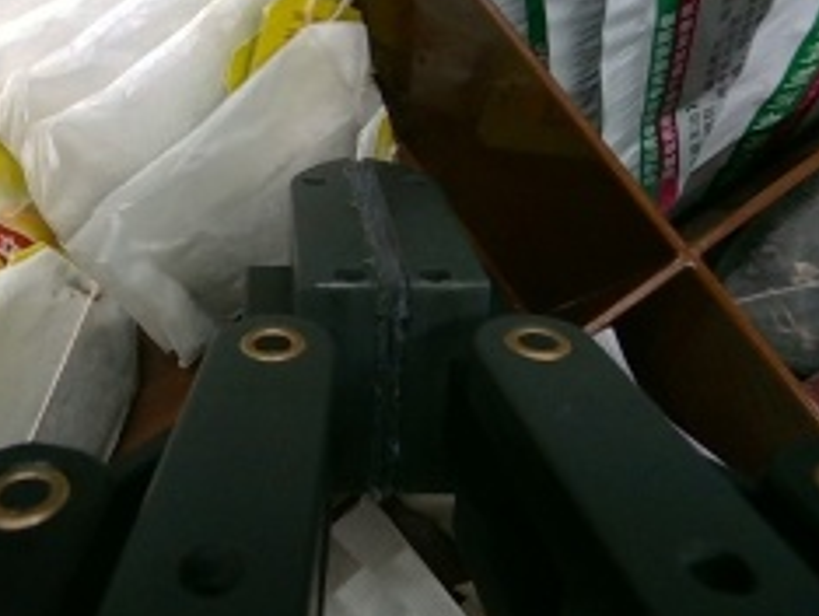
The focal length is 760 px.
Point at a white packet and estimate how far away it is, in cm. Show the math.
Pixel: (187, 225)
Edges: (124, 304), (369, 59)
Size in pixels = sqrt((369 - 124)^2 + (304 - 59)^2) = 346 px
True size: about 5.4 cm
Distance from the camera = focal length * true size / size in pixels = 760 * 5.4 / 346 = 11.9 cm
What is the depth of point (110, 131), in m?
0.106
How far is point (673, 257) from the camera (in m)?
0.093
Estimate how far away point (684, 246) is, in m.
0.093
